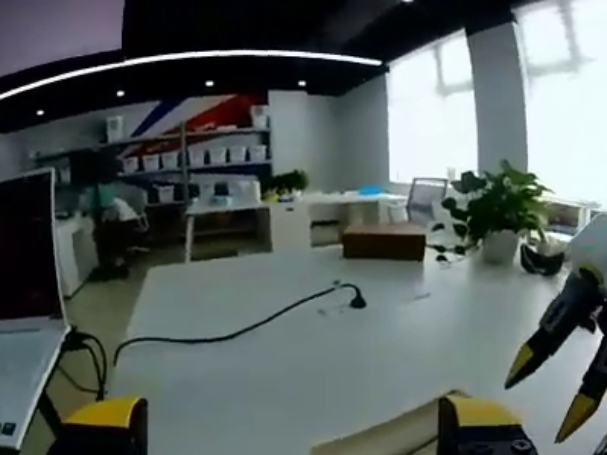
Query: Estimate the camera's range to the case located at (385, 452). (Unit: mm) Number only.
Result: 299
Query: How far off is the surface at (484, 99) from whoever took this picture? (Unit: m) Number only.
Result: 2.63
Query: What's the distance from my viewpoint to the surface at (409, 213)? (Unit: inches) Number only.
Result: 126
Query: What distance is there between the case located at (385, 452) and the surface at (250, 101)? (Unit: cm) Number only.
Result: 603
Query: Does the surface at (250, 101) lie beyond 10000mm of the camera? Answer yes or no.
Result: no
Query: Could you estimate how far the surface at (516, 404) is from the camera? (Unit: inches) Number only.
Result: 13
